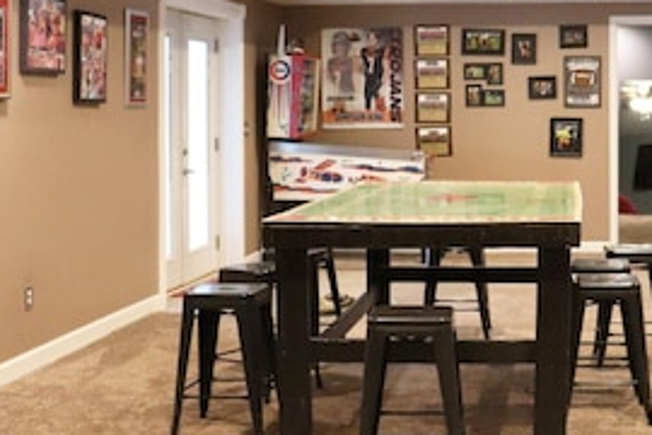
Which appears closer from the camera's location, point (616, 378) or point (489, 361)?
point (489, 361)

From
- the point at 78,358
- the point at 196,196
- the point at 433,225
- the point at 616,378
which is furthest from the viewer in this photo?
the point at 196,196

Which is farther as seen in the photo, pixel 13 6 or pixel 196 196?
pixel 196 196

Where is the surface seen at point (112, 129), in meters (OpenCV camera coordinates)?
(-1.17, -0.50, 6.22)

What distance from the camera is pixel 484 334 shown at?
568 cm

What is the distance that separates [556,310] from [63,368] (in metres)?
2.65

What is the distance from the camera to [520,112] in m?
9.03

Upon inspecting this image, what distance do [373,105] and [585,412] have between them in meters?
5.28

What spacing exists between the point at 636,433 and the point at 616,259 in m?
1.05

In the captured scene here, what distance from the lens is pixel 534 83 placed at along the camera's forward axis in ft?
29.4

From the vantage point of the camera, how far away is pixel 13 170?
5240 millimetres

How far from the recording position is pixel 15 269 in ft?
17.3

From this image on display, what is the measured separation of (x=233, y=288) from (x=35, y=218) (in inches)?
63.9

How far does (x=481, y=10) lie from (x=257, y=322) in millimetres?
5390

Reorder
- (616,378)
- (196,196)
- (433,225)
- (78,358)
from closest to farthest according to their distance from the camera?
(433,225)
(616,378)
(78,358)
(196,196)

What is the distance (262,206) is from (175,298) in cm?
178

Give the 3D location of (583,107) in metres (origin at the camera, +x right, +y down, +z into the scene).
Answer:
(2.19, -0.93, 8.92)

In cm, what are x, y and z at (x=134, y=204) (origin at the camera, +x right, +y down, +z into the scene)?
(-110, -9, 651)

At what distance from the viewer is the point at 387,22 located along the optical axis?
9187 mm

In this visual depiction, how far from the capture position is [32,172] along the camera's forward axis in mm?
5413

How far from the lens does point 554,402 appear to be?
12.5ft

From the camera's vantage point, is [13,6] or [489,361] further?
[13,6]

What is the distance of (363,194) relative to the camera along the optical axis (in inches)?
197
